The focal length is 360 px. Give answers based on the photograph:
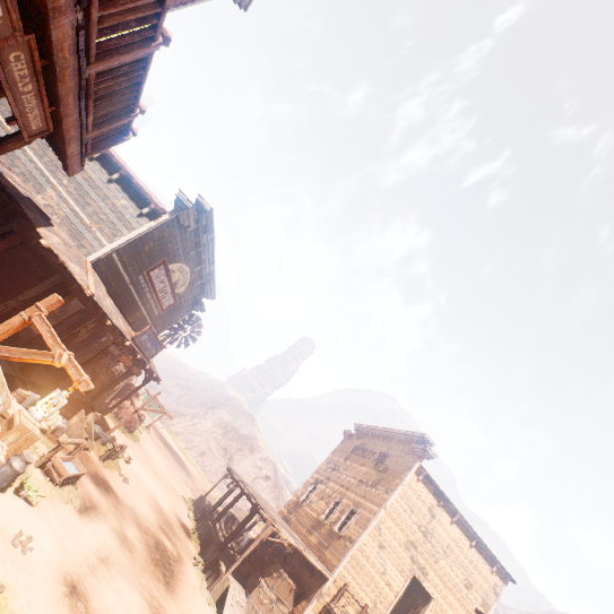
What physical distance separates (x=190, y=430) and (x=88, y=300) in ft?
187

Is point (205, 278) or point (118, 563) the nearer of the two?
point (118, 563)

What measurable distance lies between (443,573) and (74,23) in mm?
24638

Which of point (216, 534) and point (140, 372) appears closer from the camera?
point (140, 372)

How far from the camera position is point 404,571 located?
18.7m

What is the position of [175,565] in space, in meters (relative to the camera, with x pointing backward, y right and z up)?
(-14.67, -5.20, -10.19)

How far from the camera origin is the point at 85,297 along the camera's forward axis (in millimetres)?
9210

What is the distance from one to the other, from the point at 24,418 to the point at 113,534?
5.59 meters

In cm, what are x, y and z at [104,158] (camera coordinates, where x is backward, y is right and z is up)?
(-1296, -743, 546)

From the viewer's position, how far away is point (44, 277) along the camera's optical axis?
11.0 meters

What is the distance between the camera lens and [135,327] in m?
17.8

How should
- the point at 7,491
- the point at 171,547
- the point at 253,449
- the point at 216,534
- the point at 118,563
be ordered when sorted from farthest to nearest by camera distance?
the point at 253,449 > the point at 216,534 > the point at 171,547 > the point at 118,563 > the point at 7,491

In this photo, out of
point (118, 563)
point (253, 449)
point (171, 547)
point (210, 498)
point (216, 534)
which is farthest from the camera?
point (253, 449)

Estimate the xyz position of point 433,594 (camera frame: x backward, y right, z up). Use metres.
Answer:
(-18.89, 6.35, -14.39)

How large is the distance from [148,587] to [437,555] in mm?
14888

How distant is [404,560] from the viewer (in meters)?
18.8

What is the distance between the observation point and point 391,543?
18.8m

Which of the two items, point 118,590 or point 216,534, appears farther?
point 216,534

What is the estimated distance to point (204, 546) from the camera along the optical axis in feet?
65.1

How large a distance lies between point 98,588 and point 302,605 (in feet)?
39.7

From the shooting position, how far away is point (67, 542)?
872 cm

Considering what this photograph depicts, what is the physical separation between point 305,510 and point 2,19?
26719 mm

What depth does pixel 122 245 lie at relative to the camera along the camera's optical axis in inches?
475
